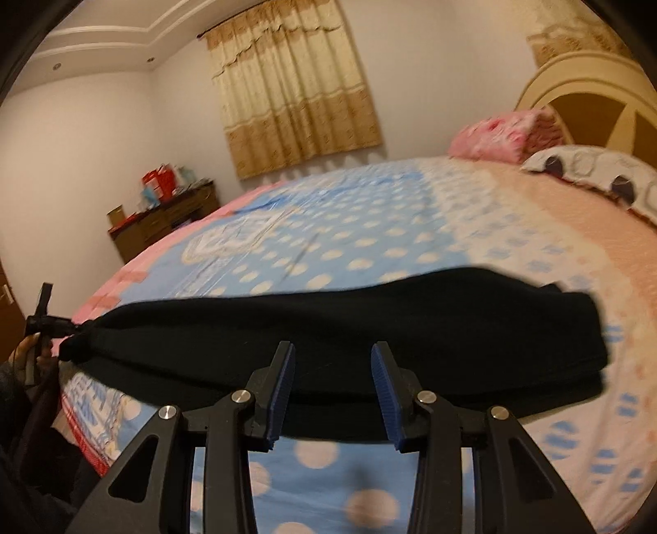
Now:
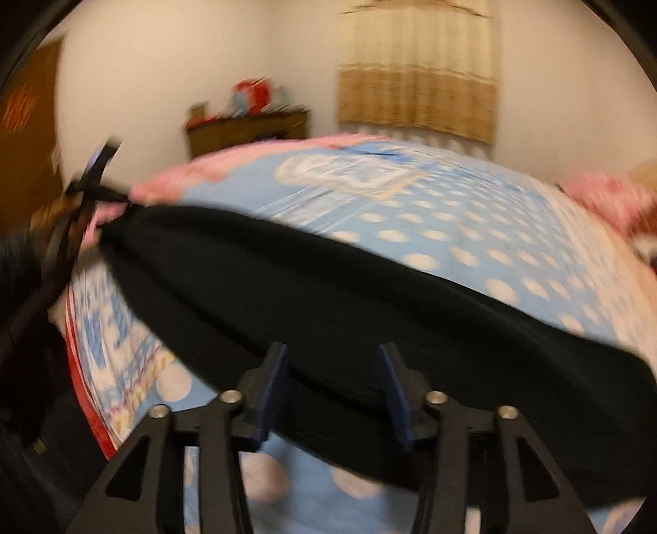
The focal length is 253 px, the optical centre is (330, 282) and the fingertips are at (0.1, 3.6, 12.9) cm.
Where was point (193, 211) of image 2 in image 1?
[127, 309]
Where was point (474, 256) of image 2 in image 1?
[304, 265]
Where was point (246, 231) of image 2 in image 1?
[163, 310]
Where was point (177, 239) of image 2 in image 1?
[119, 332]
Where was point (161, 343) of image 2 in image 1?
[123, 393]
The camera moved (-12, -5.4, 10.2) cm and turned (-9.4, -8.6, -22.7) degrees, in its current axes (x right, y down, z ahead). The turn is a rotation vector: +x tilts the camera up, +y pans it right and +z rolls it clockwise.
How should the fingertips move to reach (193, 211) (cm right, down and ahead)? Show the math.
Match in image 1: (127, 309)
Lens distortion: too large to triangulate
Estimated depth ≈ 27.7 cm
Right of the camera ≈ -17.4 cm
Down from the camera ≈ -9.1 cm
From the fingertips = (right, down, depth) - fingertips = (-17.4, -9.1, 27.7) - (0.1, 3.6, 12.9) = (-17.5, -12.7, 14.8) cm
Between the fingers? no
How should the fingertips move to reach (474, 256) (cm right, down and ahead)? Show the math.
Match in image 1: (304, 265)
Lens distortion: too large to triangulate
Estimated depth ≈ 25.3 cm
Right of the camera ≈ 16.3 cm
Down from the camera ≈ -3.0 cm
From the fingertips = (right, down, depth) - fingertips = (16.3, -3.0, 25.3) - (0.1, 3.6, 12.9) = (16.2, -6.6, 12.4) cm
Between the fingers? no
